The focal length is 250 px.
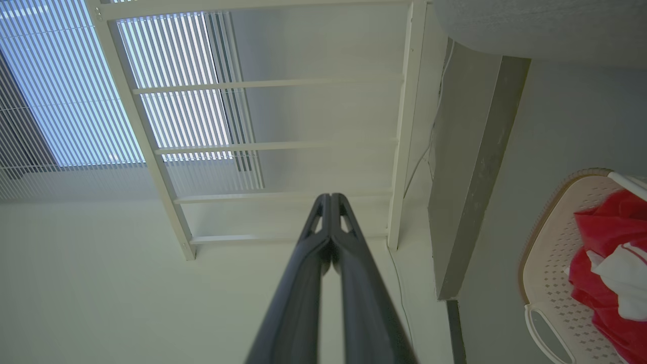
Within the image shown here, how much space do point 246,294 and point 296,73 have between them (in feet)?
2.848

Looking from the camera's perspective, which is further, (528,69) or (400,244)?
(400,244)

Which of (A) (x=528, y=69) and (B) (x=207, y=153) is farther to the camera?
(B) (x=207, y=153)

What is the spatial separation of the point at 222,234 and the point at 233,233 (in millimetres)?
48

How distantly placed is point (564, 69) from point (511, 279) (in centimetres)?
52.1

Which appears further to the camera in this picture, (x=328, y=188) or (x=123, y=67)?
(x=328, y=188)

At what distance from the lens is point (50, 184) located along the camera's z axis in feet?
3.753

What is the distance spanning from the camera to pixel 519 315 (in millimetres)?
621

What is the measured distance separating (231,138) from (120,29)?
1.479 feet

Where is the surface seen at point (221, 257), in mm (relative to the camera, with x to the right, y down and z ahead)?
(-425, 316, 1015)

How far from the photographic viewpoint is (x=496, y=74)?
1.900 ft

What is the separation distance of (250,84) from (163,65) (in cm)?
31.0

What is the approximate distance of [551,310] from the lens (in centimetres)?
40.8

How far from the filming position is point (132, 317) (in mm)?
944

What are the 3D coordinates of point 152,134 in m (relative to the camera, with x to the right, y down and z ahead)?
(-0.564, -0.154, 0.798)

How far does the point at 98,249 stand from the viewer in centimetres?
103.4

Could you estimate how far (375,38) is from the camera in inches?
33.31

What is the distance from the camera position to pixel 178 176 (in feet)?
3.337

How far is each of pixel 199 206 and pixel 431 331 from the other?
3.509 ft

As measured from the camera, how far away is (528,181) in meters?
0.580

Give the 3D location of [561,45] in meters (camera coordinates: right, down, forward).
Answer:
(0.191, -0.109, 0.188)
